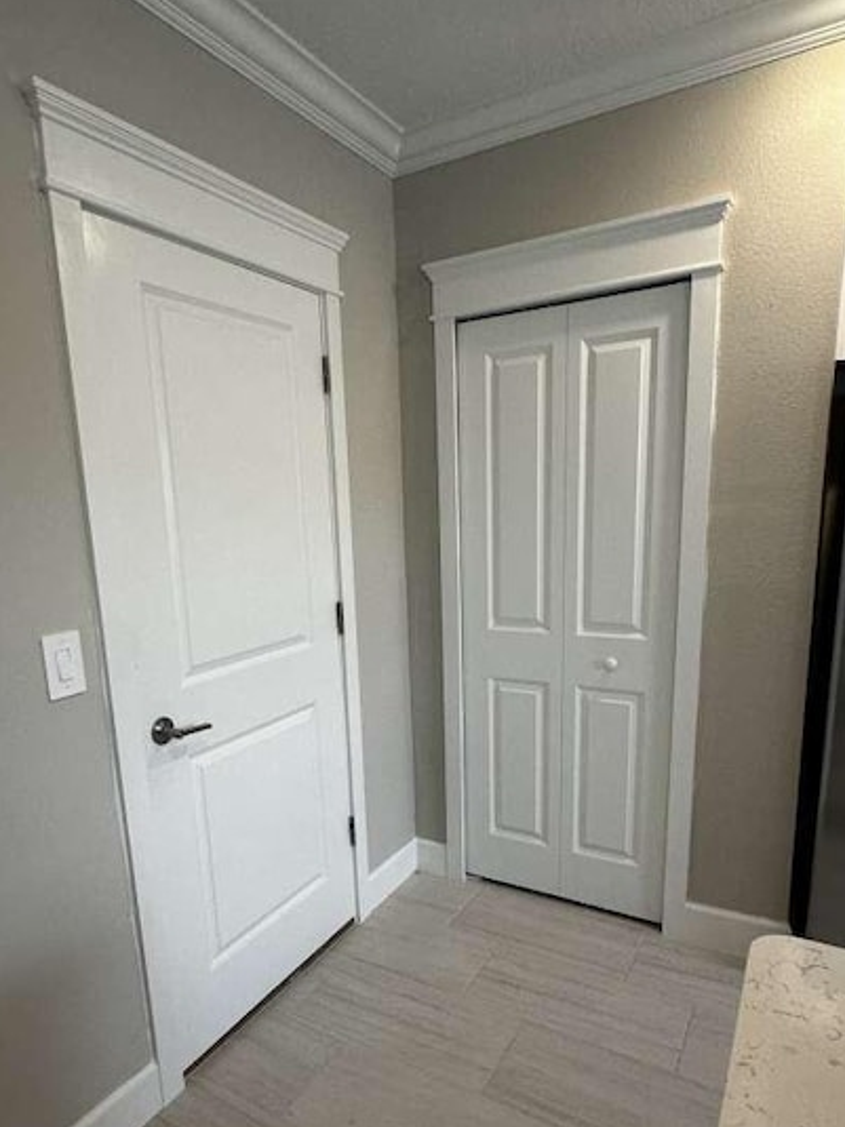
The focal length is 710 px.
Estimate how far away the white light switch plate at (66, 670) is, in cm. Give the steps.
Endpoints: (59, 631), (68, 699)
Real span ≈ 13.9 cm
Apparent span = sqrt((68 - 59)^2 + (699 - 631)^2) = 69 px
Depth = focal length * real span / apparent span = 710 * 13.9 / 69 = 143.0 cm
